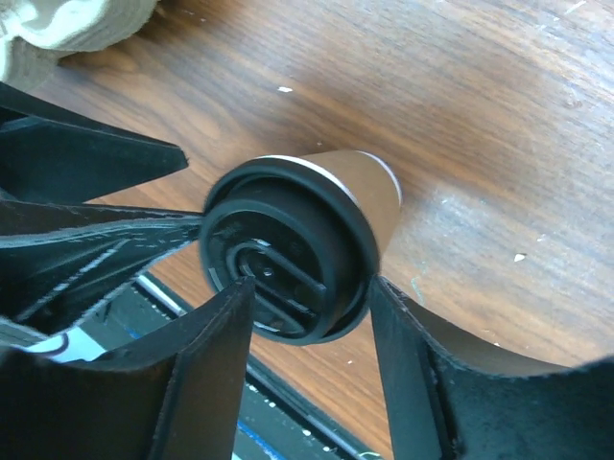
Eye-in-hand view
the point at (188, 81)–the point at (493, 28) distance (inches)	7.8
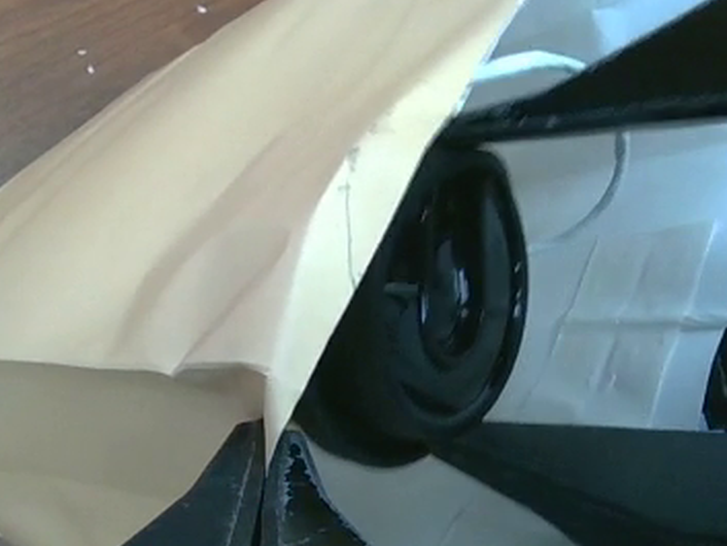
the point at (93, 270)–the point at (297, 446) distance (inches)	2.9
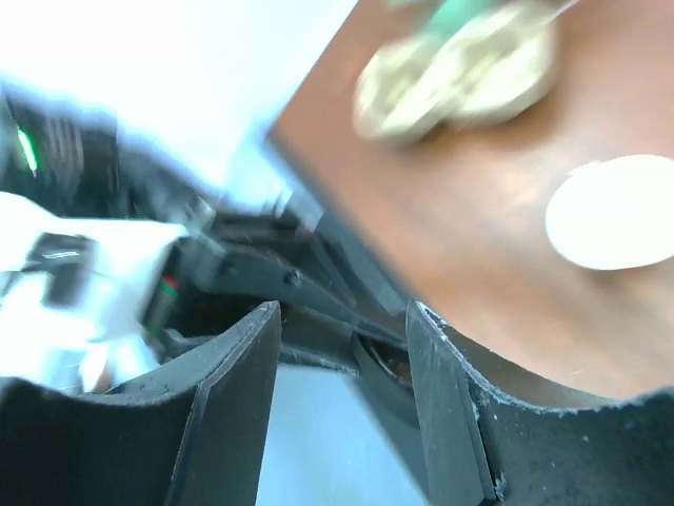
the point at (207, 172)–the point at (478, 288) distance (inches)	21.6
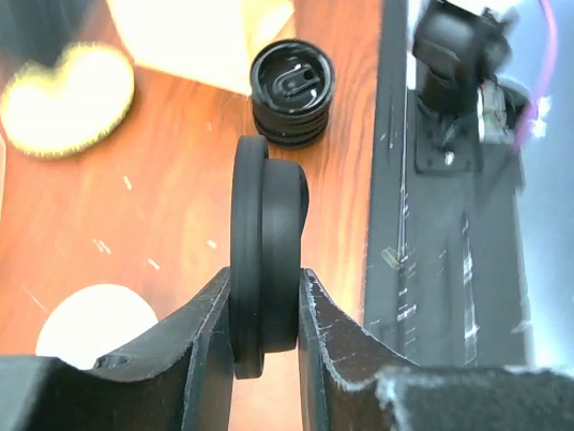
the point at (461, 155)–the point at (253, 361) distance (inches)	15.9
